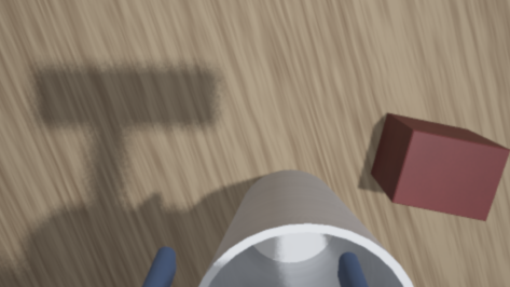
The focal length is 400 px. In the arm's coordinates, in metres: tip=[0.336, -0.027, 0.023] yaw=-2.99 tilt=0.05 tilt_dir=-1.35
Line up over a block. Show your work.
Block: at (438, 166)
Spot straight below the gripper: (258, 225)
Gap right in the image ~ 0.081 m
Gap up in the image ~ 0.015 m
Image right, in the arm's axes = (cos(yaw), sin(yaw)) = (cos(-2.99), sin(-2.99)) = (-0.989, -0.151)
Image up, in the arm's axes = (-sin(yaw), cos(yaw)) = (0.151, -0.989)
Move = gap right * image right + gap up * image up = 0.081 * (-0.989, -0.151) + 0.015 * (0.151, -0.989) = (-0.078, -0.027) m
Target = tip + move = (0.336, -0.027) + (-0.078, -0.027) = (0.258, -0.054) m
Length of the move = sqrt((-0.078)**2 + (-0.027)**2) = 0.083 m
Lined up to begin with (within 0.02 m)? 0.083 >= 0.02, so no
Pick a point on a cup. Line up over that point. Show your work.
Cup: at (295, 285)
Spot straight below the gripper: (258, 225)
Gap right in the image ~ 0.020 m
Gap up in the image ~ -0.060 m
Image right, in the arm's axes = (cos(yaw), sin(yaw)) = (cos(-2.99), sin(-2.99)) = (-0.989, -0.151)
Image up, in the arm's axes = (-sin(yaw), cos(yaw)) = (0.151, -0.989)
Move = gap right * image right + gap up * image up = 0.020 * (-0.989, -0.151) + (-0.060) * (0.151, -0.989) = (-0.029, 0.056) m
Target = tip + move = (0.336, -0.027) + (-0.029, 0.056) = (0.307, 0.029) m
Length of the move = sqrt((-0.029)**2 + 0.056**2) = 0.063 m
Lined up to begin with (within 0.02 m)? 0.063 >= 0.02, so no
